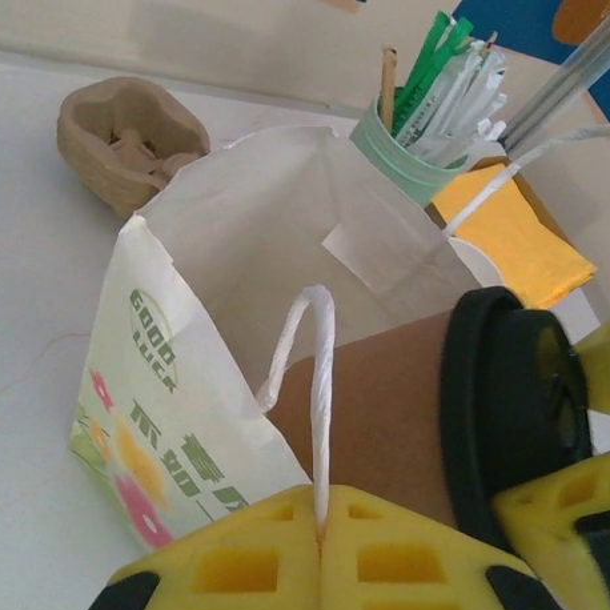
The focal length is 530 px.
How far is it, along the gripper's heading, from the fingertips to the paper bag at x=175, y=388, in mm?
77

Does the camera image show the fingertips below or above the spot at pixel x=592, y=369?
below

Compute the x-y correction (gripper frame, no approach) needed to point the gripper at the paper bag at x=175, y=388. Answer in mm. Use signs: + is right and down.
-48, 24

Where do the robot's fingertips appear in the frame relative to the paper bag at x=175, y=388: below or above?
below

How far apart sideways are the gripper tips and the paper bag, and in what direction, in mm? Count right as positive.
-48

